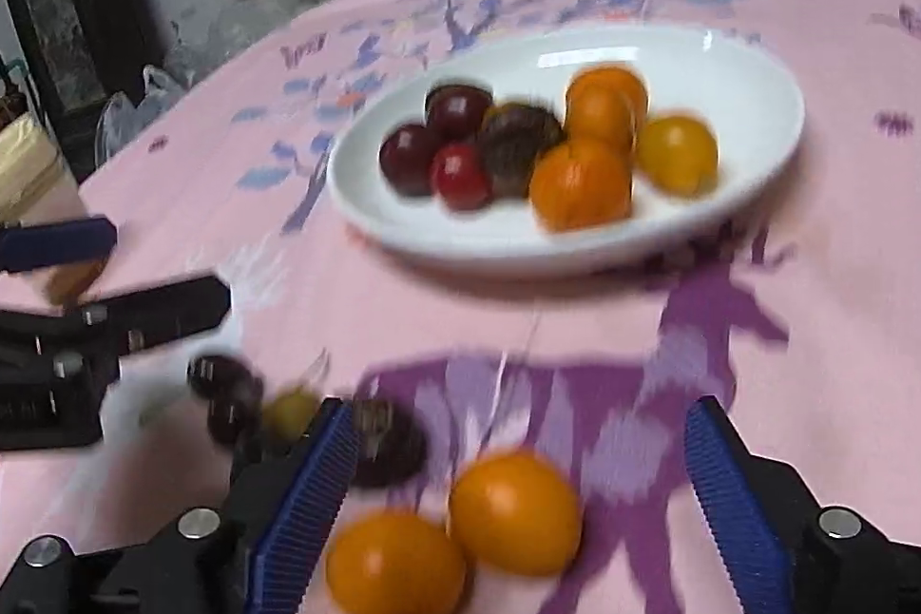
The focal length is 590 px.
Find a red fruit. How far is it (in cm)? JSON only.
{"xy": [458, 173], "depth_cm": 27.6}
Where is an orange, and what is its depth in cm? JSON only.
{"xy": [579, 186], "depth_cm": 23.8}
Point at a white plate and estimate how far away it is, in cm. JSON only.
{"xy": [721, 79], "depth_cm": 33.0}
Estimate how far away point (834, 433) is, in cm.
16.2
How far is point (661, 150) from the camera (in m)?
0.253
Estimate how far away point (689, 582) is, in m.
0.140
